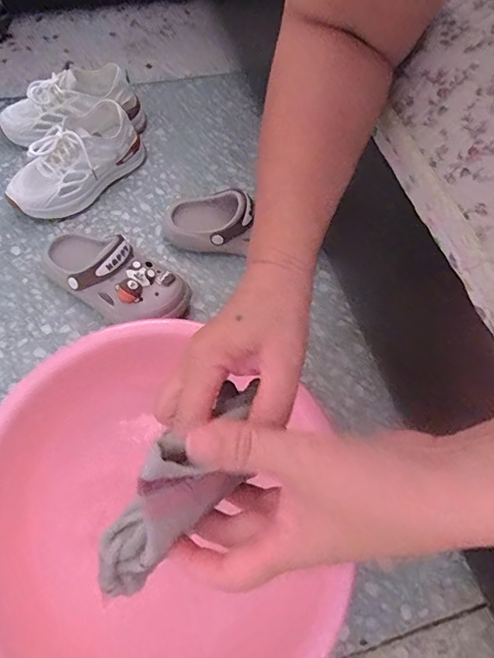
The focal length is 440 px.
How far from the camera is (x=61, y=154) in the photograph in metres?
0.60

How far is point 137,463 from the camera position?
47.0cm

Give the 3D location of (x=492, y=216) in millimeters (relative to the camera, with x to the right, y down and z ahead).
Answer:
(136, -65, 253)

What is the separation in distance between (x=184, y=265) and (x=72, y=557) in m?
0.38

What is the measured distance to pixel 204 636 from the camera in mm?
392

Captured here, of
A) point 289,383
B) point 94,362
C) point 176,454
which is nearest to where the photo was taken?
point 176,454

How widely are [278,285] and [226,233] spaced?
36.2cm

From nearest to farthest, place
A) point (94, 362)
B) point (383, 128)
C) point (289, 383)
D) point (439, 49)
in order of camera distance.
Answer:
point (289, 383), point (439, 49), point (383, 128), point (94, 362)

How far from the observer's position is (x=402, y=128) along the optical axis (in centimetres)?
30.3

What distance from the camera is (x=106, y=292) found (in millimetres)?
535

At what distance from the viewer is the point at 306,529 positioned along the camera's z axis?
196mm

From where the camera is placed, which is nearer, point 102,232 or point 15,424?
point 15,424

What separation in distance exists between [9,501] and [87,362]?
0.14m

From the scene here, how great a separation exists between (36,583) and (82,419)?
0.459ft

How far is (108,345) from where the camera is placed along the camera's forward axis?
1.506ft

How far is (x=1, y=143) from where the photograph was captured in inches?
27.10

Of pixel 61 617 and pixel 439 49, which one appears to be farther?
pixel 61 617

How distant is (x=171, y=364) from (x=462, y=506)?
350mm

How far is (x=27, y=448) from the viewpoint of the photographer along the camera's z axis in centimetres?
41.7

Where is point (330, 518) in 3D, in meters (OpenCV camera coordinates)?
(0.032, 0.075, 0.188)

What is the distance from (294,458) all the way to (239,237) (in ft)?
1.44

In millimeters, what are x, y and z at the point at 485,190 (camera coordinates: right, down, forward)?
(135, -80, 256)

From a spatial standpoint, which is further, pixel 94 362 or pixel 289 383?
pixel 94 362
